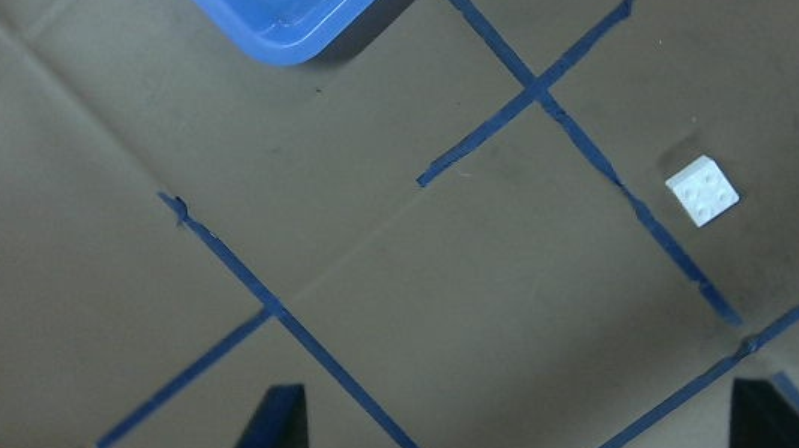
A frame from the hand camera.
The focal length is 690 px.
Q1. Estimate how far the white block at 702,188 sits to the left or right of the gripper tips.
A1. right: 14.1 cm

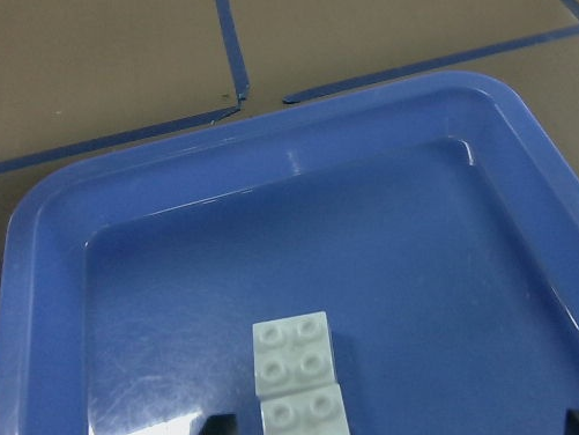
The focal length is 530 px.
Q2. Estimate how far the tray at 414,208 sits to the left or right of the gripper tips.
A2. right: 1.7 cm

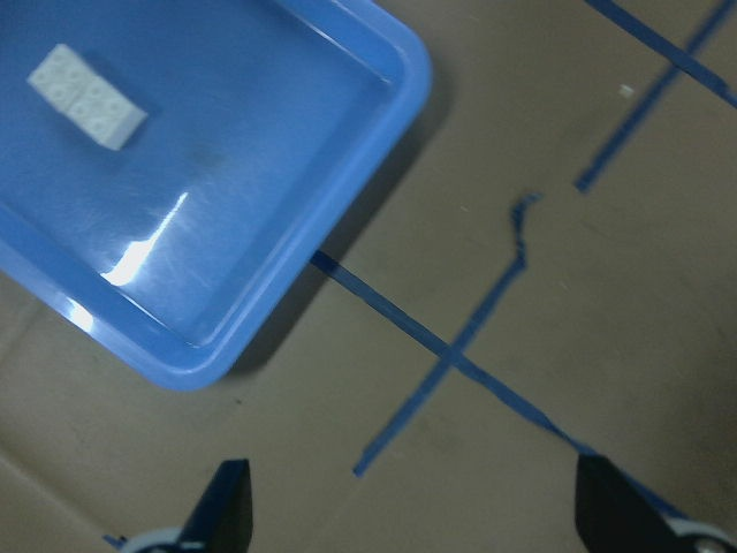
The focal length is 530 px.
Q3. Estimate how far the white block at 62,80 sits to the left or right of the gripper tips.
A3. left: 21.7 cm

